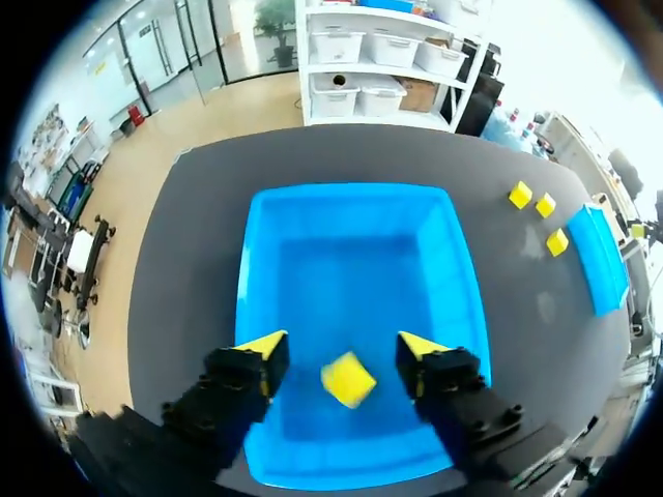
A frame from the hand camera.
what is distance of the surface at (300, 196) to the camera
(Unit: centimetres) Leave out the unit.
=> 17.0
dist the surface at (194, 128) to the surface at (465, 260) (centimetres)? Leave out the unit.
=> 231.7
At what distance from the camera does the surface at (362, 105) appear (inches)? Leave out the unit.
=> 48.7
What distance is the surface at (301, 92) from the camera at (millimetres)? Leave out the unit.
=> 1076
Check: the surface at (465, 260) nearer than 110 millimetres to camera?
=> no
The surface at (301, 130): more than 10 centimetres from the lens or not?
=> yes
